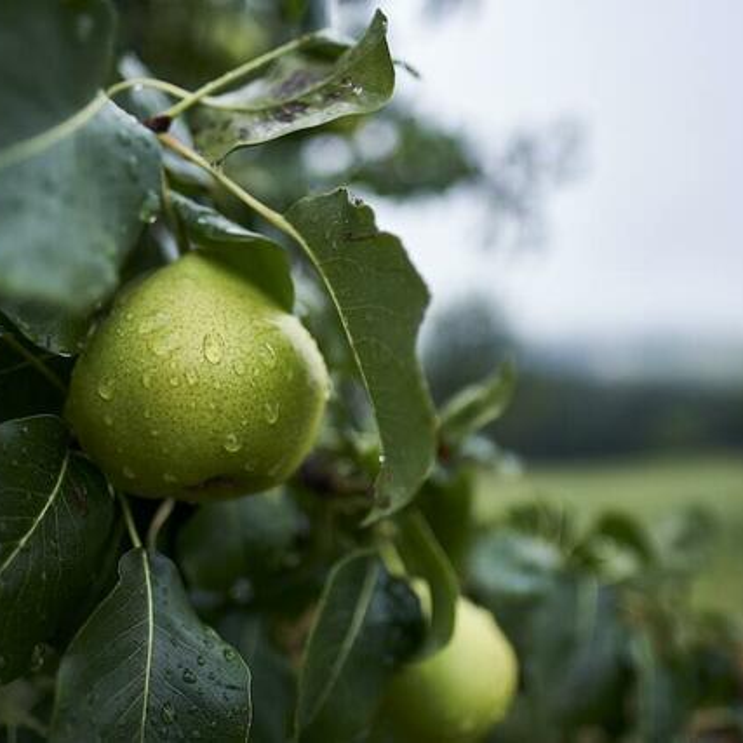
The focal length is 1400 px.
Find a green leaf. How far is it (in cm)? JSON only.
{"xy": [378, 333], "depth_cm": 33.2}
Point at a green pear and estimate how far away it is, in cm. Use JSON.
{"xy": [199, 387], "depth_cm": 32.5}
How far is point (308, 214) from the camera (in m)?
0.331
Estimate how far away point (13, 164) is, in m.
0.262
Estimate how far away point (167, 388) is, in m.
0.325
